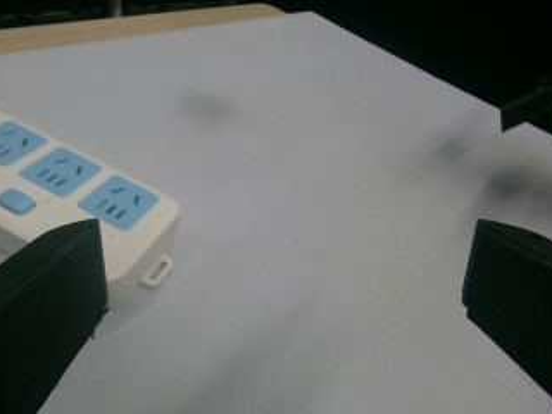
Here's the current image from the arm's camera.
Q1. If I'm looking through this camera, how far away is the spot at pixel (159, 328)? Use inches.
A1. approx. 7.8 in

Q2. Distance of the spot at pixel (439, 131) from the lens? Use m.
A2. approx. 0.453 m

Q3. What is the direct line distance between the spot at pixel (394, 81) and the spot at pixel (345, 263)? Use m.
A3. approx. 0.351 m

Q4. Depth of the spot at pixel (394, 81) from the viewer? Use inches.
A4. approx. 20.7 in

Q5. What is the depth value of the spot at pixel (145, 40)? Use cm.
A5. approx. 41.9 cm

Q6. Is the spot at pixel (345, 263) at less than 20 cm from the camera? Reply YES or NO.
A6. NO

